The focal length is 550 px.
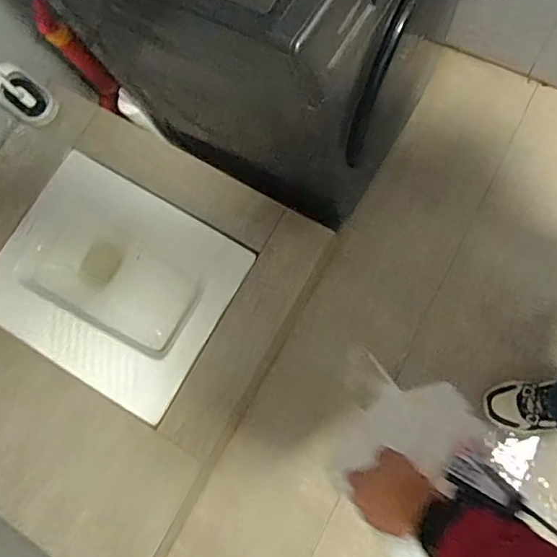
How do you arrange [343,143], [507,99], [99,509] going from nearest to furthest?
[343,143], [99,509], [507,99]

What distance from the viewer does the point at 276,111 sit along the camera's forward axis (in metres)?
0.946

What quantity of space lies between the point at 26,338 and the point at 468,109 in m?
1.299

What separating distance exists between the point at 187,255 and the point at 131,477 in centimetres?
50.8

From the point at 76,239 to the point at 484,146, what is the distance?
3.773 feet

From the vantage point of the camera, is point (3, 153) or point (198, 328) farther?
point (3, 153)

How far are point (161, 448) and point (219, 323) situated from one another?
30.2cm

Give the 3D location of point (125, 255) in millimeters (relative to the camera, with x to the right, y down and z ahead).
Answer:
(-408, -70, 1501)

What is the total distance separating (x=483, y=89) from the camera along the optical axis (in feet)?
4.814

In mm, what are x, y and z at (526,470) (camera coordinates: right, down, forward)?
(560, 423, 1274)

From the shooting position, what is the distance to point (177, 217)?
4.529 feet

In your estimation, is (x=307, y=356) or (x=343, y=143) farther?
(x=307, y=356)

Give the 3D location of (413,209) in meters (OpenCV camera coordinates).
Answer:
(0.356, -0.186, 1.414)

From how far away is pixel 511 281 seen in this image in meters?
1.358

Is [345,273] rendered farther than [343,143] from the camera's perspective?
Yes

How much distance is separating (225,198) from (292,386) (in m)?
0.479

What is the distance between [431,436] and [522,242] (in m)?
0.537

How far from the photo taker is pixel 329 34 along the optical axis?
32.06 inches

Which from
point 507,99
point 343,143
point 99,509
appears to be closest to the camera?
point 343,143

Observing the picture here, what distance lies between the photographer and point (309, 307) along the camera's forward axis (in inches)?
53.03

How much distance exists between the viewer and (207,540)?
1328 mm

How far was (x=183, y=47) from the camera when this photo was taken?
32.73 inches

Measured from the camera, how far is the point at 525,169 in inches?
56.13
